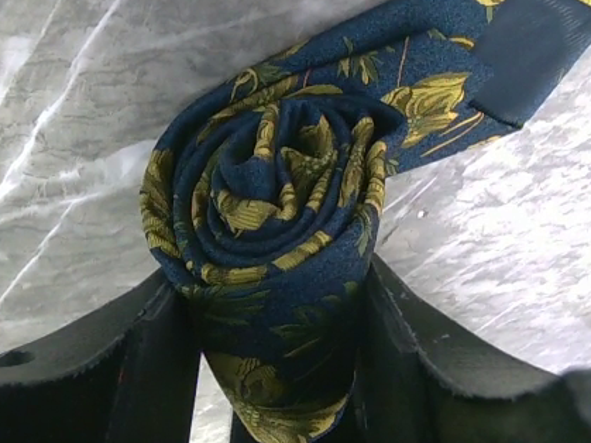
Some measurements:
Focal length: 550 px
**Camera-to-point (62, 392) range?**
63 mm

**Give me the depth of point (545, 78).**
180 mm

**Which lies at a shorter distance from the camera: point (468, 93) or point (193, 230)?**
point (193, 230)

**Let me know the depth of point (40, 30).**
126 mm

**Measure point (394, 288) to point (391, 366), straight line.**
22 mm

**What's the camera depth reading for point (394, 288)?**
113 mm

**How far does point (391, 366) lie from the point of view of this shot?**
95 mm

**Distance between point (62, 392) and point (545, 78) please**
173 mm

